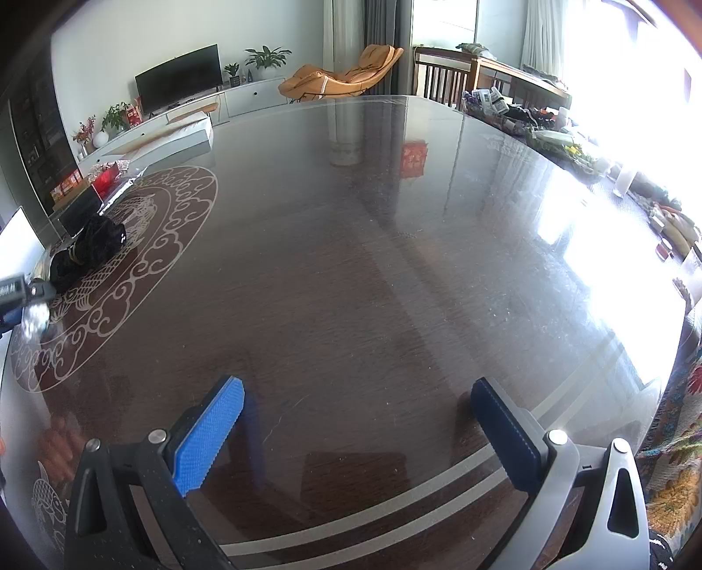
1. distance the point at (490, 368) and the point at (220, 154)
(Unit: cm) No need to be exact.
Around 38 centimetres
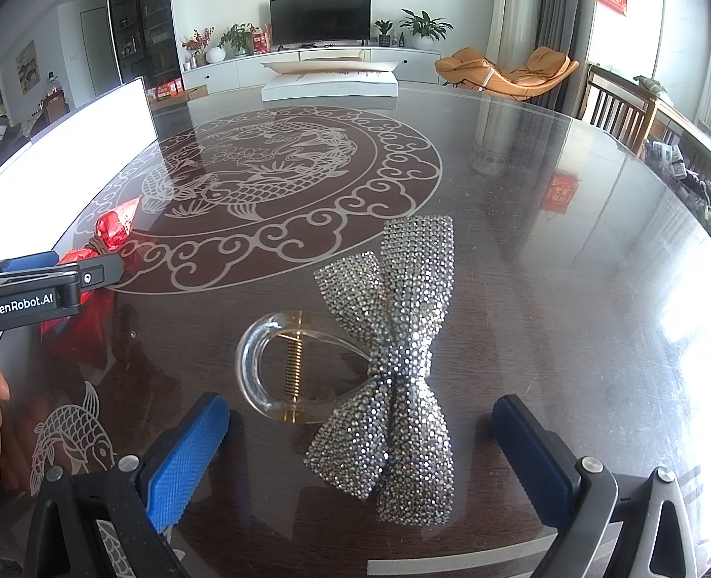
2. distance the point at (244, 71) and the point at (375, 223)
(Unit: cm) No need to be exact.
Around 299 centimetres
